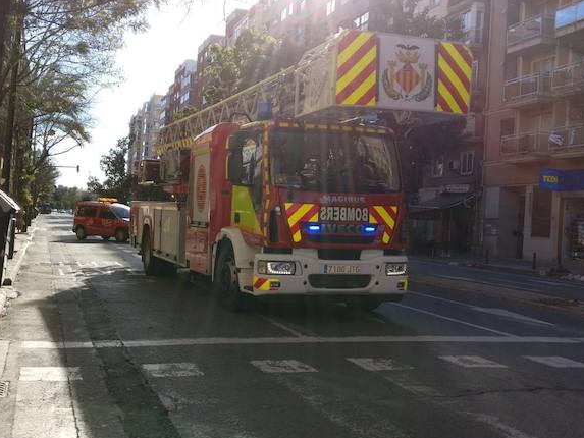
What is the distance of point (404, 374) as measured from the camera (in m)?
6.40

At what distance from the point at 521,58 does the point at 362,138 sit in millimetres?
27725

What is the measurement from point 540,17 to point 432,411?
30.6 meters

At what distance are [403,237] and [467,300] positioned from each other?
422cm

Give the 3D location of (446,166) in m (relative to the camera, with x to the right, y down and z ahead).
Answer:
(8.90, -3.03, 40.39)

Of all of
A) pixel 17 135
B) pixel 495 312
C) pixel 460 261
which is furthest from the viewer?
pixel 17 135

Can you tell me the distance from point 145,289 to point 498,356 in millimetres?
6996

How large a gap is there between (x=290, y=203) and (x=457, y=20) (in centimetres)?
3080

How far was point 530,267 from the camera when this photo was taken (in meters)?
27.7

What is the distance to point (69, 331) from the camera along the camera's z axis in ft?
26.5

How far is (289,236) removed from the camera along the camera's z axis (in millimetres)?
8780

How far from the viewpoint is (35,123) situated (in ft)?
137

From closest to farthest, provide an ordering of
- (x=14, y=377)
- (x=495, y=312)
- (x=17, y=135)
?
1. (x=14, y=377)
2. (x=495, y=312)
3. (x=17, y=135)

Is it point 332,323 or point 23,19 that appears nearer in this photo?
point 332,323

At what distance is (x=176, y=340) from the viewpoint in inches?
299

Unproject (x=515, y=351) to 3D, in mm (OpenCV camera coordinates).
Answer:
(2502, 1498, 7923)

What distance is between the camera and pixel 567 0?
3178cm

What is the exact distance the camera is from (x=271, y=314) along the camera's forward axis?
9804mm

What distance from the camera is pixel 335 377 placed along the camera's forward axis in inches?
243

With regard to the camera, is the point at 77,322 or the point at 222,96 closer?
the point at 77,322

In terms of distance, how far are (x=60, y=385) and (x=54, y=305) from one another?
5069 mm

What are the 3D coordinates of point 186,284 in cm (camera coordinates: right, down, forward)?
(-213, 132, 1362)

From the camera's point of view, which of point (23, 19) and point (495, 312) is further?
point (23, 19)
